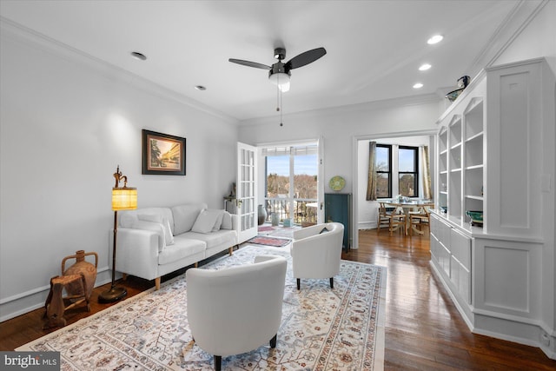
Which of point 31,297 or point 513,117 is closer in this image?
point 513,117

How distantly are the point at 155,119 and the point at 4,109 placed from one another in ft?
5.46

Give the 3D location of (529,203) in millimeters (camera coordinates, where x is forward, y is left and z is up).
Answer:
(1890, -2096, -152)

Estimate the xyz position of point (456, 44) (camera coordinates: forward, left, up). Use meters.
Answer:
(2.60, -2.04, 1.61)

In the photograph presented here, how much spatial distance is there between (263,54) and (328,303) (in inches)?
119

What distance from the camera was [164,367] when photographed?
1.65 m

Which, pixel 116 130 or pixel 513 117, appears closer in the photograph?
pixel 513 117

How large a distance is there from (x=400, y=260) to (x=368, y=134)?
2.43 metres

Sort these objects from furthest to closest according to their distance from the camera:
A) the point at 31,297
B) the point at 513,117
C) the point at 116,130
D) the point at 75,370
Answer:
the point at 116,130 → the point at 31,297 → the point at 513,117 → the point at 75,370

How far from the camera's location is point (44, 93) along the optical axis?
2.49 metres

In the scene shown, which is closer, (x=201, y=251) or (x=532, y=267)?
(x=532, y=267)

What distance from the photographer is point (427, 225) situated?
650 cm

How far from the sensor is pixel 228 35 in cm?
242

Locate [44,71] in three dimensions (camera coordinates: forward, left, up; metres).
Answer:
(2.49, 2.56, 1.25)

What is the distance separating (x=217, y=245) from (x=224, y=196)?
5.57 feet

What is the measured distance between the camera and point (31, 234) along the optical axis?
2.40 metres

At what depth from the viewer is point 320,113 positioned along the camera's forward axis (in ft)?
16.4

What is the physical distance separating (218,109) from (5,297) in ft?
13.5

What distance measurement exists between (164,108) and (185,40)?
166 centimetres

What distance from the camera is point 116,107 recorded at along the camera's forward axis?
3168 mm

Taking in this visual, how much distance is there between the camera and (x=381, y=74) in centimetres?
333

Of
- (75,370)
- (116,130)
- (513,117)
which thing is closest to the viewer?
(75,370)

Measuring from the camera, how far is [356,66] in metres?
3.10
